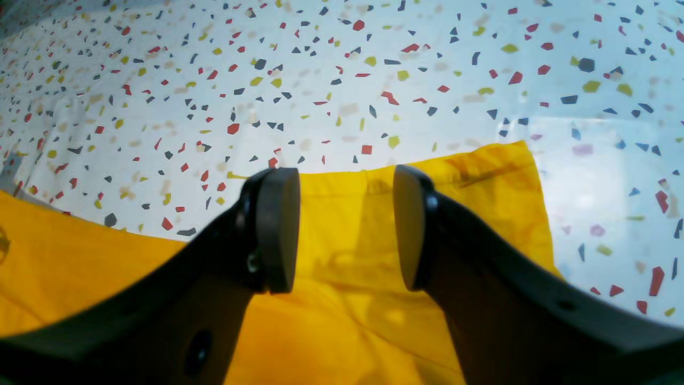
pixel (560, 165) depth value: 0.24 m
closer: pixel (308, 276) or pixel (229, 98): pixel (308, 276)
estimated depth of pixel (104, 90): 0.34 m
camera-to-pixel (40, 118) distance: 0.34 m
